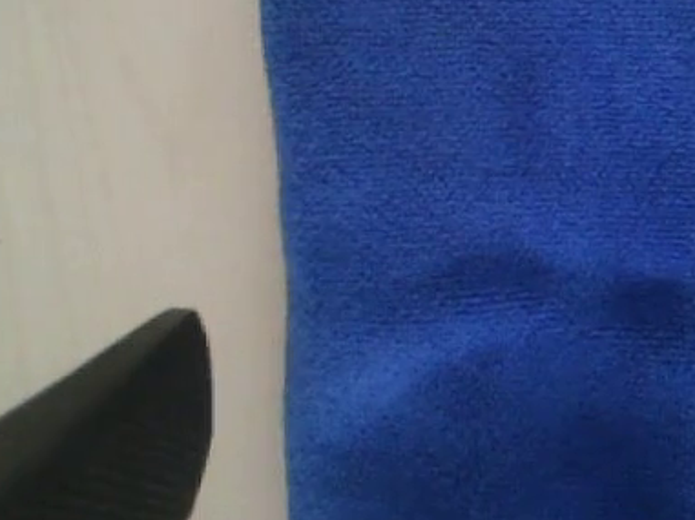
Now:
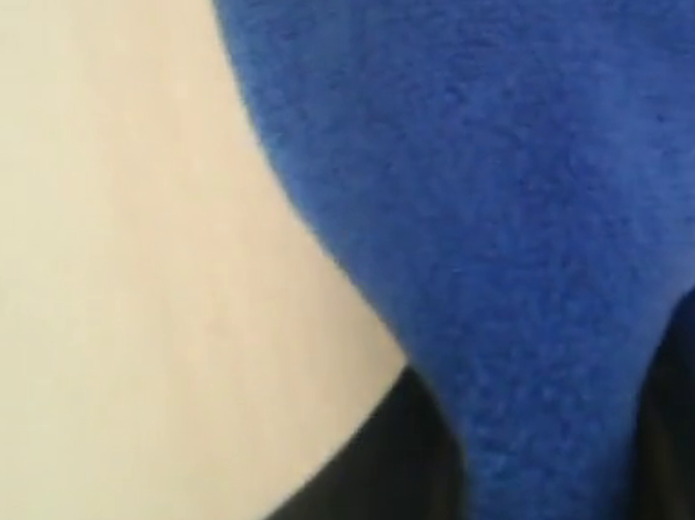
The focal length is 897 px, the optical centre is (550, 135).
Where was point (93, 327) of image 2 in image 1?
out of view
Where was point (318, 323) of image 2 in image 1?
[105, 242]
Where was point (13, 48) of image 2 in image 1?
out of view
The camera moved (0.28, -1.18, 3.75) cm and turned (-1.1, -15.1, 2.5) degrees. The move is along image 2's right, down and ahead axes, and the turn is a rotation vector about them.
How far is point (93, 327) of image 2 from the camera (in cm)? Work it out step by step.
In image 1: out of view, so can't triangulate
Depth ~ 15.5 cm
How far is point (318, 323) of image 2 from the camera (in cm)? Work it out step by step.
In image 1: (105, 242)
Lens distortion: small
With the camera's turn undone = (105, 242) rotated by (1.1, 15.1, -2.5) degrees = (376, 229)
Parallax in y = 229 - 323 = -94 px
Pixels from centre = 229 - 135 = 94 px
Depth = (focal length * move down - pixels from centre * move ahead) / parallax = (897 * (-1.18) - 94 * 3.75) / (-94) = (-1058.46 - 352.5) / (-94) = -1410.96 / (-94) = 15.0 cm
